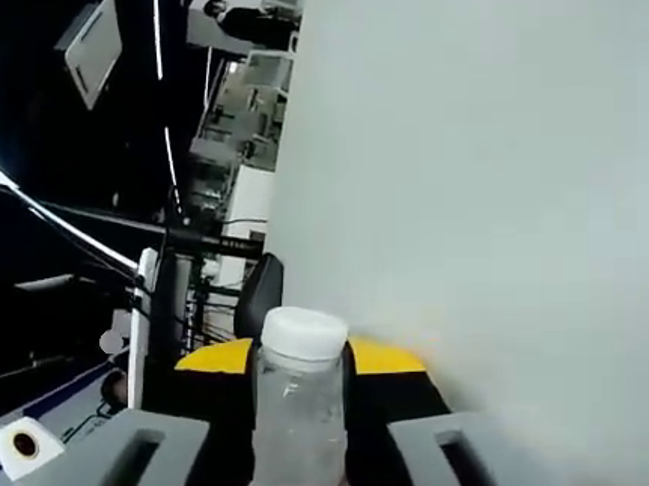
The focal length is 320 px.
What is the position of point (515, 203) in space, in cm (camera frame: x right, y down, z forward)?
(5.4, -0.9, 7.8)

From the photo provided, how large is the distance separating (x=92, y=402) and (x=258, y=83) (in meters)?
4.046

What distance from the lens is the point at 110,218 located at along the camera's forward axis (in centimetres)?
44.9

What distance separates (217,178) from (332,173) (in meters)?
5.661

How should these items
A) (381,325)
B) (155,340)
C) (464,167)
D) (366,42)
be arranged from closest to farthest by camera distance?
(464,167) < (381,325) < (366,42) < (155,340)

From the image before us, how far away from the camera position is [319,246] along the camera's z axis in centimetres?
23.3

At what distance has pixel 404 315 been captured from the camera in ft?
0.400

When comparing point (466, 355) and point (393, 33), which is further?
point (393, 33)

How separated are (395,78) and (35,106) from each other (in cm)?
315.0

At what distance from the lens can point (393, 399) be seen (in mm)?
76

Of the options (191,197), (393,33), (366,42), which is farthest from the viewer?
(191,197)

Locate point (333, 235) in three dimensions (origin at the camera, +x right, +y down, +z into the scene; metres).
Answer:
(0.006, -0.005, 0.211)

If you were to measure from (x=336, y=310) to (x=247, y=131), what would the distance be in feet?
15.397

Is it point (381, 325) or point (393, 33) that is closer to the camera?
point (381, 325)

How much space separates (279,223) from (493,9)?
0.336 meters

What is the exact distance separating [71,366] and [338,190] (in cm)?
500.6

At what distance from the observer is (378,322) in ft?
0.453

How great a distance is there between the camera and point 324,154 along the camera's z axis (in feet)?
0.855

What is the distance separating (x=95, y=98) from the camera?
2454 mm

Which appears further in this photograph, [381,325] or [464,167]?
[381,325]

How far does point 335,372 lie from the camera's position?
0.111 metres

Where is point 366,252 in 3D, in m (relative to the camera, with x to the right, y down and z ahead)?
(0.022, 0.005, 0.162)

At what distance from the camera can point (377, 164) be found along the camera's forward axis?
0.541 feet
